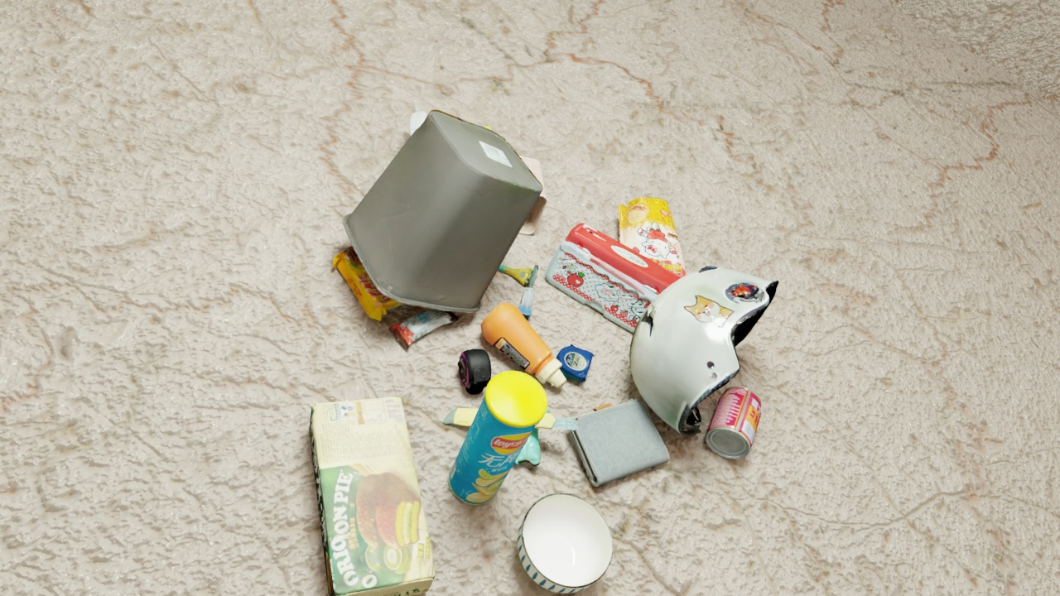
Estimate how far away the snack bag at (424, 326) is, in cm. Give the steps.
Opposite edges: (400, 342), (452, 312)
Actual size parallel to the image plane ≈ 8.7 cm
Apparent size = √((452 − 400)² + (342 − 312)²) = 60 px
Focal length ≈ 760 px
Depth = focal length × actual size / apparent size = 760 × 8.7 / 60 = 110.2 cm
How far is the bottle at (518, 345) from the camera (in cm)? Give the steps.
Opposite edges: (495, 306), (559, 388)
Actual size parallel to the image plane ≈ 15.2 cm
Apparent size = √((559 − 495)² + (388 − 306)²) = 104 px
Depth = focal length × actual size / apparent size = 760 × 15.2 / 104 = 111.1 cm
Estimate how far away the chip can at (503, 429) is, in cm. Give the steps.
Opposite edges: (530, 376), (456, 497)
Actual size parallel to the image plane ≈ 17.0 cm
Apparent size = √((530 − 456)² + (497 − 376)²) = 142 px
Depth = focal length × actual size / apparent size = 760 × 17.0 / 142 = 91.0 cm
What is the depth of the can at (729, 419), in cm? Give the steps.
Opposite edges: (746, 388), (722, 457)
Actual size parallel to the image plane ≈ 10.9 cm
Apparent size = √((746 − 722)² + (457 − 388)²) = 73 px
Depth = focal length × actual size / apparent size = 760 × 10.9 / 73 = 113.5 cm
